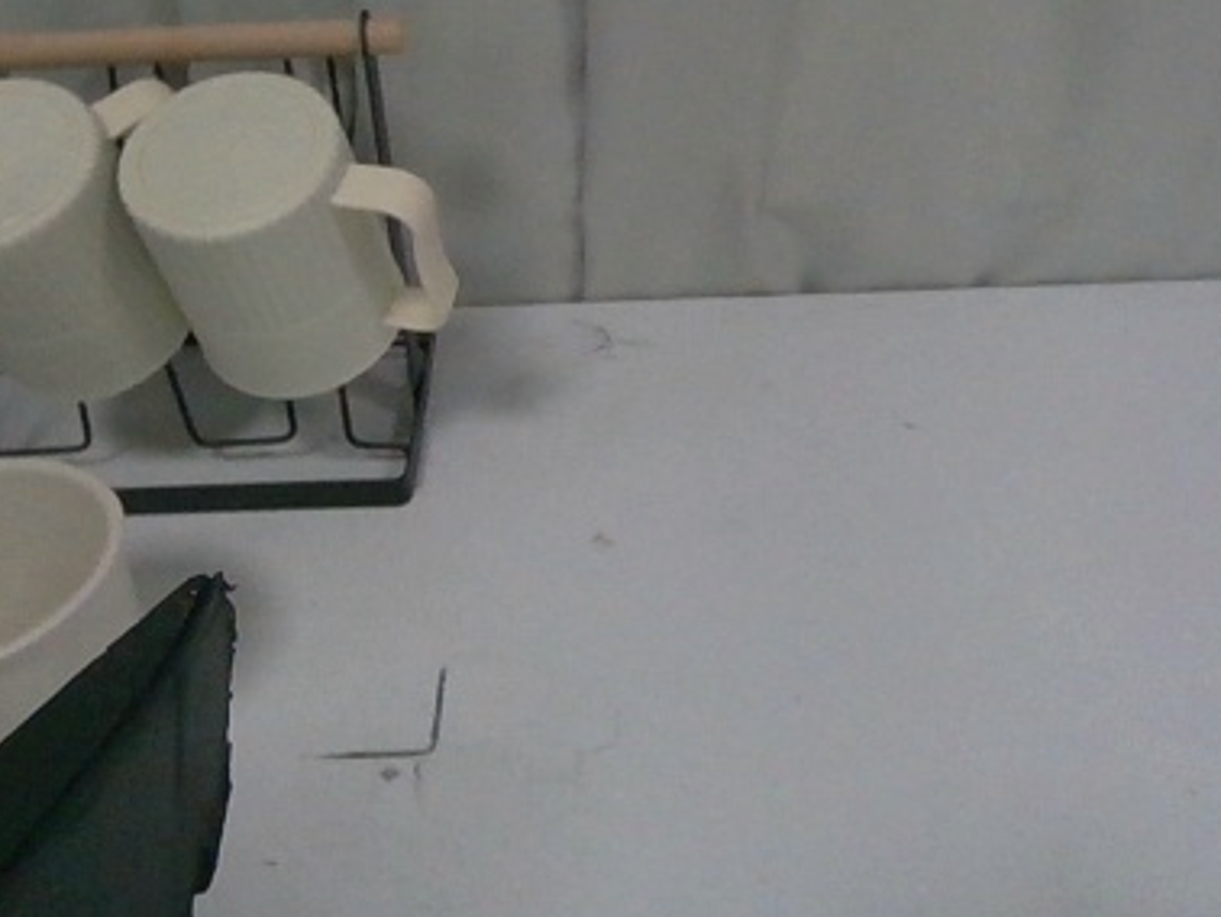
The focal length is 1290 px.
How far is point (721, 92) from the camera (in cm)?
55.2
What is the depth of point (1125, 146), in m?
0.576
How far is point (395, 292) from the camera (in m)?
0.472
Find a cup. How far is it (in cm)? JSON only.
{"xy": [250, 198], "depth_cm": 41.1}
